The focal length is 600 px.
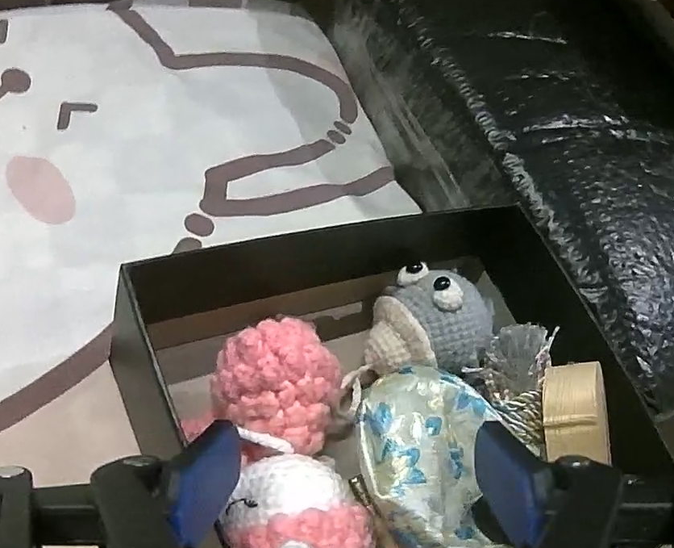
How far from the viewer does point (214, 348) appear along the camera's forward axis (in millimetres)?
258

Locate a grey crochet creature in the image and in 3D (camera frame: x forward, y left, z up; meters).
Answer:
(446,307), at (0.254, -0.046, -0.014)

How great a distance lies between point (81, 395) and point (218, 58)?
0.753 feet

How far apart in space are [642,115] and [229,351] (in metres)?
0.320

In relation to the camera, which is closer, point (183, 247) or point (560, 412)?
point (560, 412)

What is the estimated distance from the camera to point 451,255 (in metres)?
0.307

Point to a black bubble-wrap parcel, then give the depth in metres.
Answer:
(563,125), 0.324 metres

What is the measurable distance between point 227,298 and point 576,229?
0.575ft

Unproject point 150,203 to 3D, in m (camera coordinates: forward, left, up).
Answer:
(0.289, 0.093, 0.035)

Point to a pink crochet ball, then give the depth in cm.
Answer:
(276,379), 20.2 cm

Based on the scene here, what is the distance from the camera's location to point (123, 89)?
319 millimetres

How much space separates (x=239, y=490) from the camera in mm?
186

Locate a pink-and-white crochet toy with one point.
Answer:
(305, 537)

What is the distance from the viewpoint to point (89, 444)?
21.6cm

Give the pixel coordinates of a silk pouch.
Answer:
(426, 456)

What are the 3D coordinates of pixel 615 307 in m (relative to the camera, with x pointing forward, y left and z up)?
(0.276, -0.137, -0.016)

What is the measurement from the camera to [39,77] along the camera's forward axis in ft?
0.986

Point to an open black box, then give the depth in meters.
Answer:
(135, 343), 0.188 meters

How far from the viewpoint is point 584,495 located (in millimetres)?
89

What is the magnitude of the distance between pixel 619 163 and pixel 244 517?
0.929 ft

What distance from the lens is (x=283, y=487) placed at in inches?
7.16
